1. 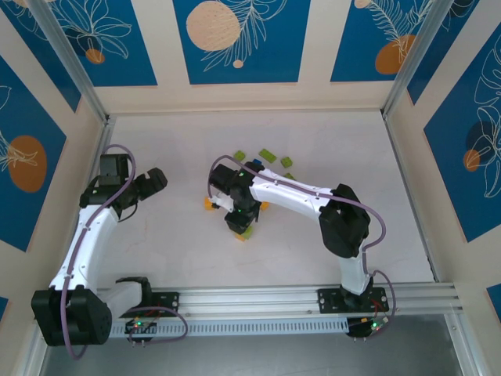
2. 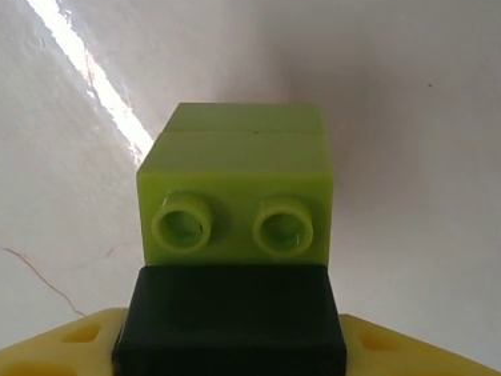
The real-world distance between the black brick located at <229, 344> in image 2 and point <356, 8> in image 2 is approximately 10.4 cm.
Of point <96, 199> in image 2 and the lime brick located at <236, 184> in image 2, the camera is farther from point <96, 199> in image 2.
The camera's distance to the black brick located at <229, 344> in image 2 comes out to 7.2 cm.
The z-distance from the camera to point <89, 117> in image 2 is 16.2 cm.
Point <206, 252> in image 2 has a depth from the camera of 8.8 cm.
